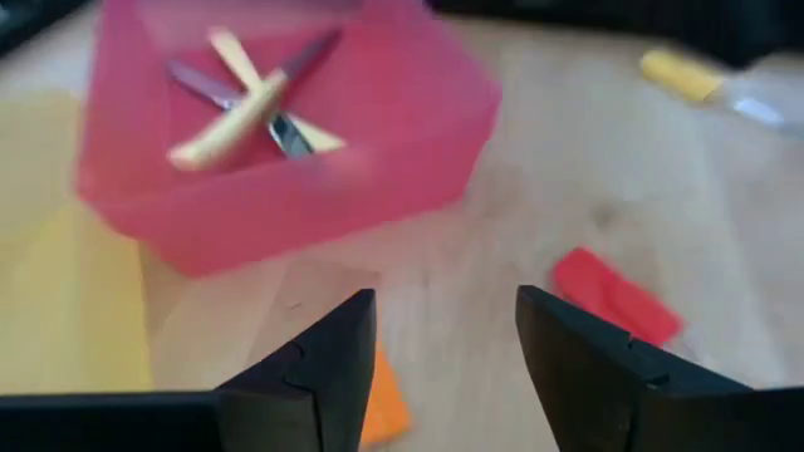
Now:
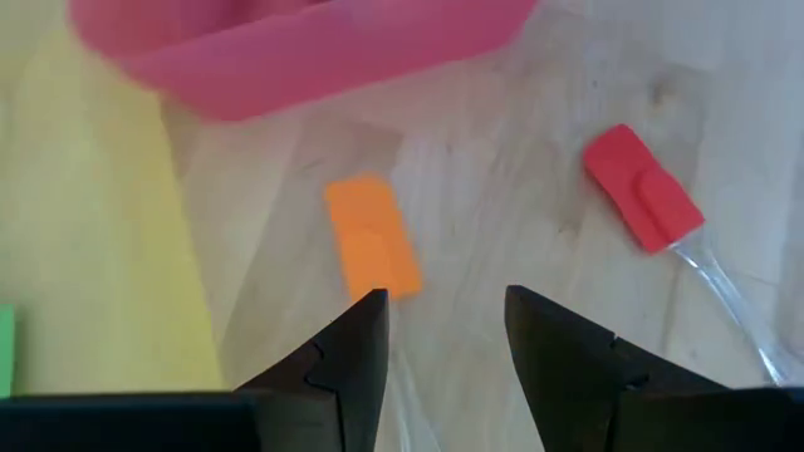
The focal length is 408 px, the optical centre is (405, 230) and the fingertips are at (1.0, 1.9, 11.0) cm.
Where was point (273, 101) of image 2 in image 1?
[256, 250]
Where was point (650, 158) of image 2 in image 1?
[612, 271]
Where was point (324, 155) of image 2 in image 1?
[305, 297]
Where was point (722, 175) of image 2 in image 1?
[684, 281]
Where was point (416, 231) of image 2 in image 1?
[399, 360]
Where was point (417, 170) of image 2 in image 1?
[397, 302]
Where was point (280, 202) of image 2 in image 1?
[259, 343]
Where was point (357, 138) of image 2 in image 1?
[337, 279]
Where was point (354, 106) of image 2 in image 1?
[334, 253]
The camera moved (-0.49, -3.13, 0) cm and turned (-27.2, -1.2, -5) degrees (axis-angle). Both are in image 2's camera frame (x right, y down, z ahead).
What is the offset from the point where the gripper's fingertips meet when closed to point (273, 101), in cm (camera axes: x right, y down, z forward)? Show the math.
In image 1: (256, 250)
Lens distortion: small
Corrected for the turn = (256, 250) rotated by (27.2, 1.2, 5) degrees = (259, 31)
Parallax in y = 31 - 101 = -70 px
Pixels from centre = 31 - 230 = -199 px
Depth = (focal length * move down - pixels from centre * move ahead) / parallax = (408 * (-3.13) - (-199) * 0) / (-70) = (-1277.04 - 0) / (-70) = -1277.04 / (-70) = 18.2 cm
Right of the camera = (x - centre x) * depth / focal length = (273 - 405) * 18.2 / 408 = -5.9 cm
Down from the camera = (y - centre y) * depth / focal length = (101 - 230) * 18.2 / 408 = -5.8 cm
Offset = (right, down, depth) - fingertips = (-5.9, -5.8, 18.2) - (1.0, 1.9, 11.0) = (-6.9, -7.7, 7.2) cm
If I closed now, would that point be between the fingertips? no
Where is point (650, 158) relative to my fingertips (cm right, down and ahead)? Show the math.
In image 1: (612, 271)
Lens distortion: small
Corrected for the turn = (612, 271) rotated by (27.2, 1.2, 5) degrees = (640, 90)
Parallax in y = 90 - 158 = -68 px
Pixels from centre = 90 - 230 = -140 px
Depth = (focal length * move down - pixels from centre * move ahead) / parallax = (408 * (-3.13) - (-140) * 0) / (-68) = (-1277.04 - 0) / (-68) = -1277.04 / (-68) = 18.8 cm
Right of the camera = (x - centre x) * depth / focal length = (650 - 405) * 18.8 / 408 = 11.3 cm
Down from the camera = (y - centre y) * depth / focal length = (158 - 230) * 18.8 / 408 = -3.3 cm
Offset = (right, down, depth) - fingertips = (11.3, -3.3, 18.8) - (1.0, 1.9, 11.0) = (10.3, -5.2, 7.8) cm
If I closed now, would that point be between the fingertips? no
